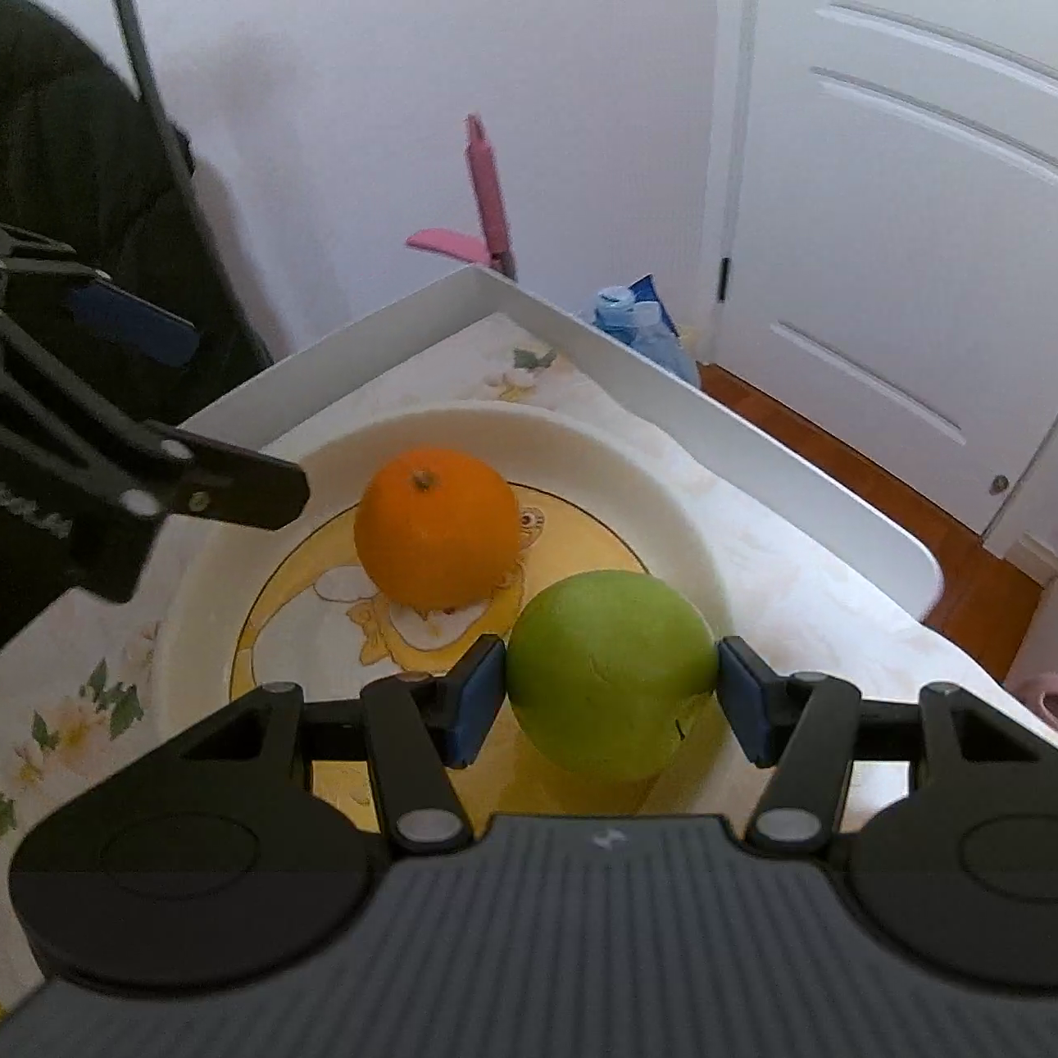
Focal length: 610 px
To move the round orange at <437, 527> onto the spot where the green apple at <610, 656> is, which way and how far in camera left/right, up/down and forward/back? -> 5.3 cm to the right; 2.3 cm down; 6.6 cm back
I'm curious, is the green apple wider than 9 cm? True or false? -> false
